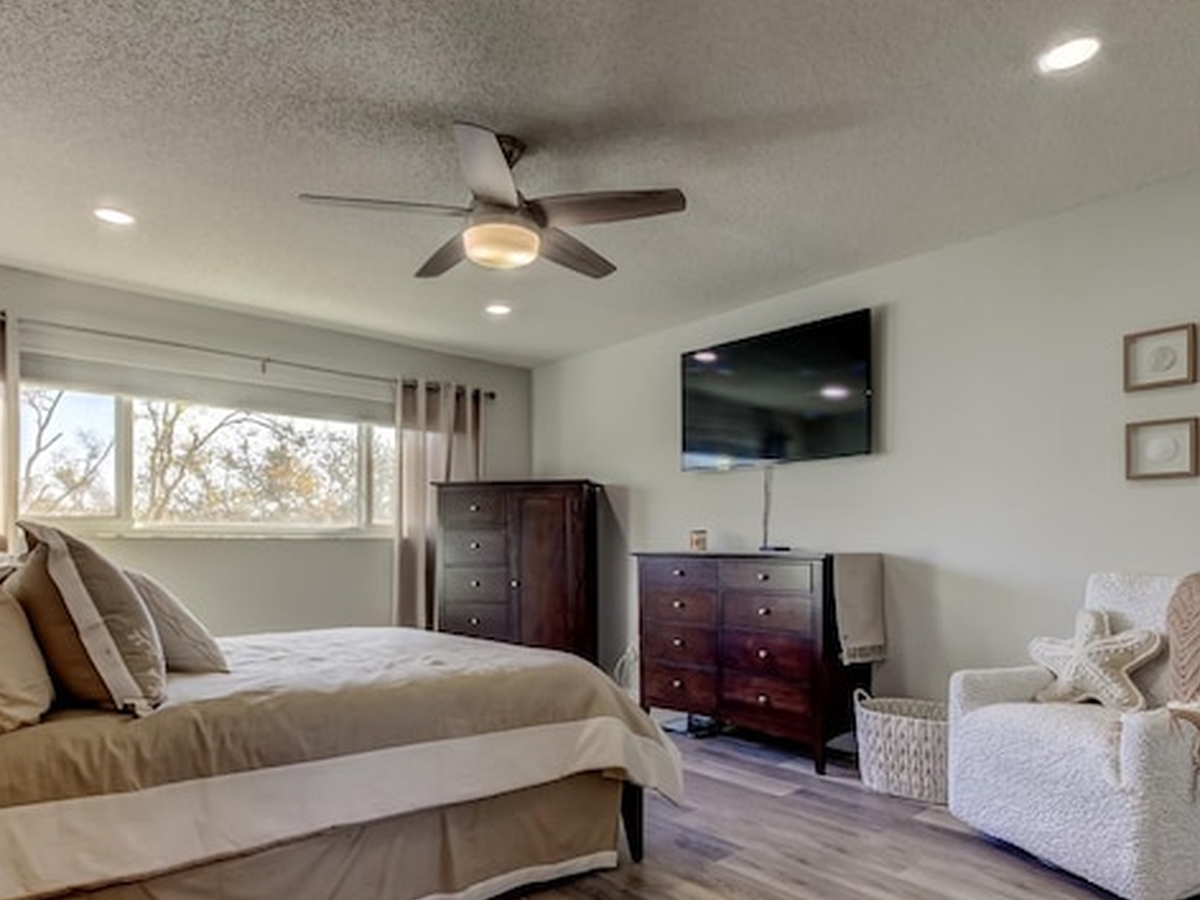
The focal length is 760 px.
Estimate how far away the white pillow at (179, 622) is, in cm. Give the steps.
Edge pixels: (125, 572), (228, 671)
Actual size ≈ 40.7 cm
Apparent size = sqrt((228 - 125)^2 + (671 - 572)^2) = 143 px
Distance from the camera = focal length * actual size / apparent size = 760 * 40.7 / 143 = 216.3 cm
